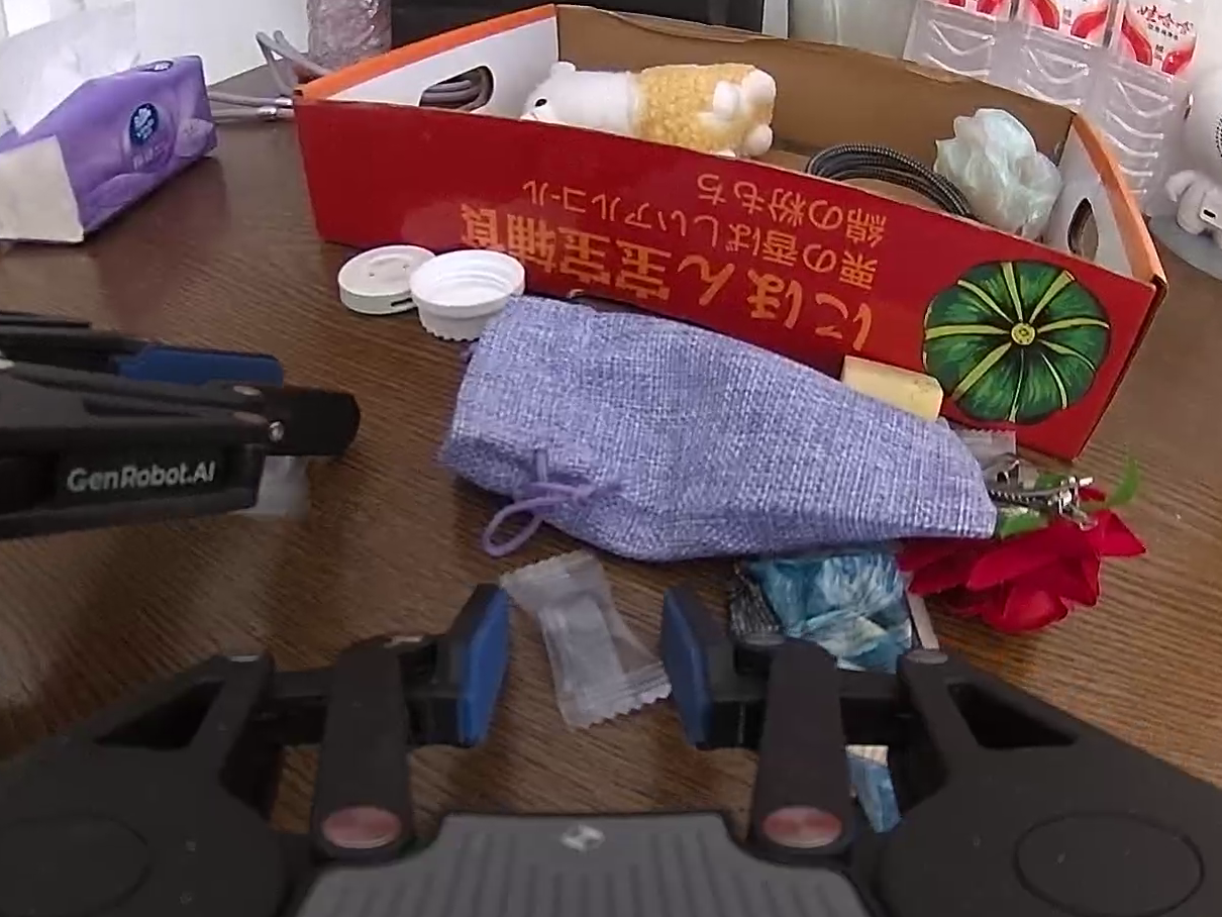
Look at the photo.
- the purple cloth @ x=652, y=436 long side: 0.124 metres
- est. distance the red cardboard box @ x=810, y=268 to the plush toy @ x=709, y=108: 0.145 metres
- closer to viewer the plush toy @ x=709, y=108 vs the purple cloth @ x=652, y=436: the purple cloth
